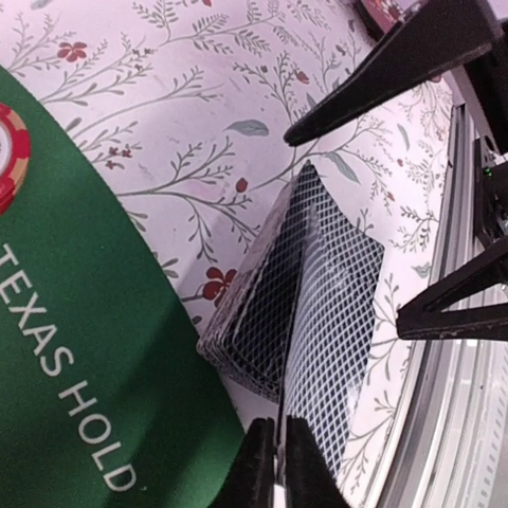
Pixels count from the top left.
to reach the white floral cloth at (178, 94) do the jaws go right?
nope
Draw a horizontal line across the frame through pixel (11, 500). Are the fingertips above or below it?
The fingertips appear above pixel (11, 500) in the frame.
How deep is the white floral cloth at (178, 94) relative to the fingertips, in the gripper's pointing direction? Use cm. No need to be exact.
11 cm more.
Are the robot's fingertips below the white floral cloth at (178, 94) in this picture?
Yep.
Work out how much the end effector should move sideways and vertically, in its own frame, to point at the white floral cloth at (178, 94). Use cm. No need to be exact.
Move the gripper 5 cm left and 9 cm up.
